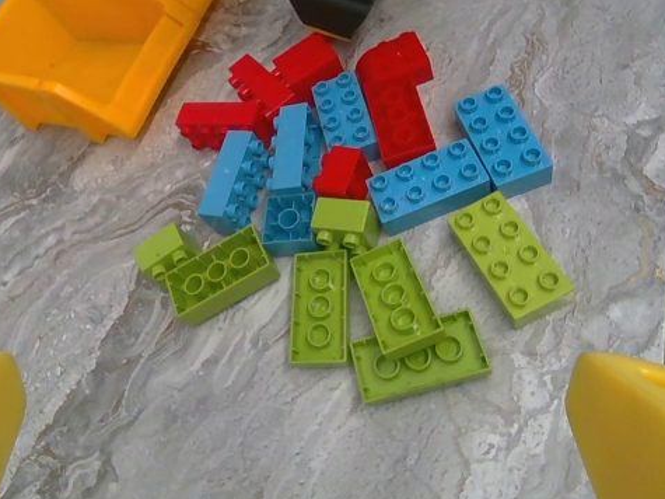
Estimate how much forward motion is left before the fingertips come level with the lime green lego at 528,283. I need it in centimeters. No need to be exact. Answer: 15 centimeters
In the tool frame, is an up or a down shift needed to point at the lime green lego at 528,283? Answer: down
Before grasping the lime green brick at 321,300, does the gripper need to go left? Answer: no
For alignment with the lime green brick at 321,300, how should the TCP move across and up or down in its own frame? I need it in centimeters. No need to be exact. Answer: 2 centimeters to the right / 12 centimeters down
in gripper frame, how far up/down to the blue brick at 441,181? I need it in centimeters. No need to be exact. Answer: 6 centimeters down
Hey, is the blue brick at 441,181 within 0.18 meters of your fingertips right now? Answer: no
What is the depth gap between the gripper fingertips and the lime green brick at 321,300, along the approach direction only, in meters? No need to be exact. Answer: 0.18 meters
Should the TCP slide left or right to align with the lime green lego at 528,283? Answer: right
